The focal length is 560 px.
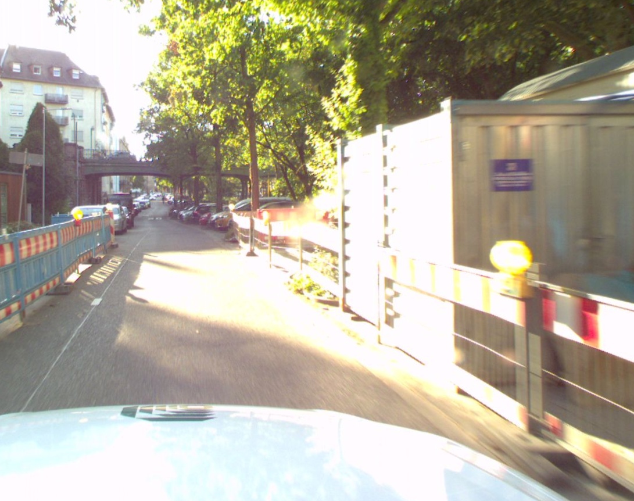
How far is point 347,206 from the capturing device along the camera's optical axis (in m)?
7.62

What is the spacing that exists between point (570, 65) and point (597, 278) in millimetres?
4144

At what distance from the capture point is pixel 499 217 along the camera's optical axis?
503 centimetres

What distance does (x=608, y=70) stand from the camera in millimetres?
6549

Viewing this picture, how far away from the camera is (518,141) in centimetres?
500

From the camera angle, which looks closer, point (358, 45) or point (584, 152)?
point (584, 152)

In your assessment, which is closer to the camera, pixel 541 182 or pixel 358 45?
pixel 541 182

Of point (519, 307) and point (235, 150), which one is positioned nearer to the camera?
point (519, 307)

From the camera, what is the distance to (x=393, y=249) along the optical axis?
19.3 ft

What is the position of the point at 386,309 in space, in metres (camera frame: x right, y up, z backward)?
(0.61, -0.58, -6.30)

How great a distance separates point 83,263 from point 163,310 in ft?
18.9

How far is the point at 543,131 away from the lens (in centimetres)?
507

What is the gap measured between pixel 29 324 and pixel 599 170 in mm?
5792

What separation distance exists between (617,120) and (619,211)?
70 cm

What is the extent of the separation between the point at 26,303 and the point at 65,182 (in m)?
31.5

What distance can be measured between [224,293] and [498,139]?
205 inches

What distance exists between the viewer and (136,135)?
1570 inches

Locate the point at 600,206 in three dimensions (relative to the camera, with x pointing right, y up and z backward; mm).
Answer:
(2135, 388, -5296)

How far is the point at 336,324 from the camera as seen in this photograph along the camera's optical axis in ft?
23.6

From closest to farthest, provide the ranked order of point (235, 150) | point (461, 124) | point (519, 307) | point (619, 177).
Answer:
1. point (519, 307)
2. point (461, 124)
3. point (619, 177)
4. point (235, 150)

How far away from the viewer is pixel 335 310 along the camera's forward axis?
8.02 m

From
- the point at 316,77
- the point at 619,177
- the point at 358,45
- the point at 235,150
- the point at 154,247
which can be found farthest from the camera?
the point at 235,150

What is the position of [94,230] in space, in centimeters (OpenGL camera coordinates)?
(-543, 42, -1299)
